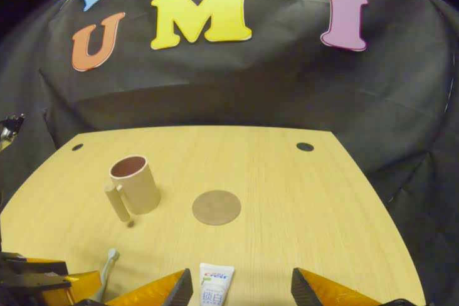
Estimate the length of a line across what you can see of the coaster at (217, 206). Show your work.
Real span ~ 9.3 cm
Edges: (192, 207), (241, 207)
Apparent span = 241 - 192 = 49 px
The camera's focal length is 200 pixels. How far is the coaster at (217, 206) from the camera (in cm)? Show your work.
Distance from the camera = focal length * real span / apparent span = 200 * 9.3 / 49 = 38.0 cm
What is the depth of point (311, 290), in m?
0.106
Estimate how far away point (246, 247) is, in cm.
30.5
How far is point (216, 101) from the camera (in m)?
0.686
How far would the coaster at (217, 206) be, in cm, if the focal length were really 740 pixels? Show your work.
Distance from the camera = focal length * real span / apparent span = 740 * 9.3 / 49 = 140.4 cm
